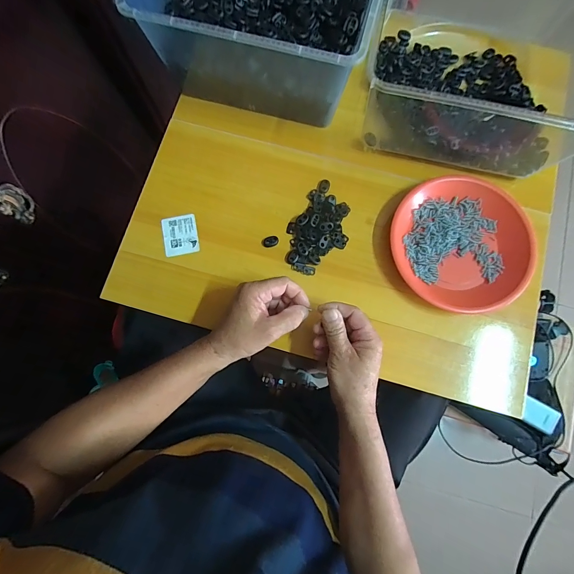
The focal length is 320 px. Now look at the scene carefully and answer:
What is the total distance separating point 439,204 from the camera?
18.39 inches

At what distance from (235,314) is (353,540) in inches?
10.87

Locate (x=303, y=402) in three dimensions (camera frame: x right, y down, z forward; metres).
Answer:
(0.028, 0.195, 0.534)

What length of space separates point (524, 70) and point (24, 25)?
2.366 feet

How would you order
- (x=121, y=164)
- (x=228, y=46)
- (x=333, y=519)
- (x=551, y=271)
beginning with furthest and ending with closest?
(x=551, y=271)
(x=121, y=164)
(x=228, y=46)
(x=333, y=519)

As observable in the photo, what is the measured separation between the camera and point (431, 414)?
1.498 feet

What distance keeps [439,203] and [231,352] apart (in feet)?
1.199

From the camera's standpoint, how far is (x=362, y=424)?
0.346 m

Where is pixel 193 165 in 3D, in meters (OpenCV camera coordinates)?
(-0.146, -0.188, 0.489)

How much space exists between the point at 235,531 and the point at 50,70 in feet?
2.056

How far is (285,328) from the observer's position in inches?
14.07

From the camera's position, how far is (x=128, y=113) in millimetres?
620

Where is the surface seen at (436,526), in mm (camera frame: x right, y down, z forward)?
(438, 706, 930)

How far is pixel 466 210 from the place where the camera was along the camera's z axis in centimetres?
46.6

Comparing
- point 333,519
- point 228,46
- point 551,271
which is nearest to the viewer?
point 333,519

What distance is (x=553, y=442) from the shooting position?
634 mm

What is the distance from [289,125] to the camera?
50.3cm

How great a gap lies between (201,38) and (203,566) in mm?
575

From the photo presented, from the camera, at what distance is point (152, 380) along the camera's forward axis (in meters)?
0.348

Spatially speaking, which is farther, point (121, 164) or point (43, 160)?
point (121, 164)

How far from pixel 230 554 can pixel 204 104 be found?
1.845 feet

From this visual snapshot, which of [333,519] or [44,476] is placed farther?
[333,519]

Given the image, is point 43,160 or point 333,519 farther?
point 43,160
